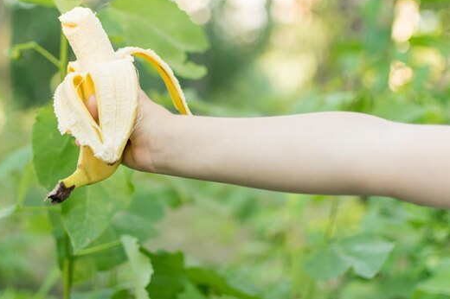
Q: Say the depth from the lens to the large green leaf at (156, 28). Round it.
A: Around 100 cm.
